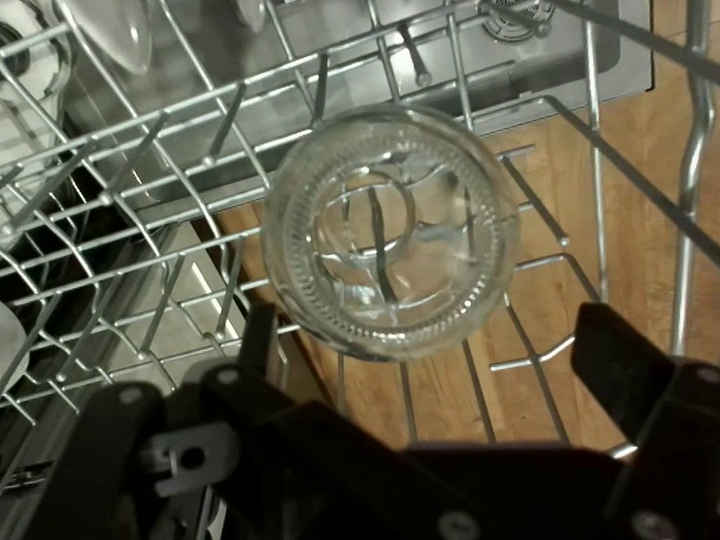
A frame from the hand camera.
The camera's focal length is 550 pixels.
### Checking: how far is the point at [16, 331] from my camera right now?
0.339 m

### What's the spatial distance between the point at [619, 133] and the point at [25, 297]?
0.859 m

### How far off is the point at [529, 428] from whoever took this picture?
1.356 m

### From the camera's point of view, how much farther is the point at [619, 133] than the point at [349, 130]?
0.739 m

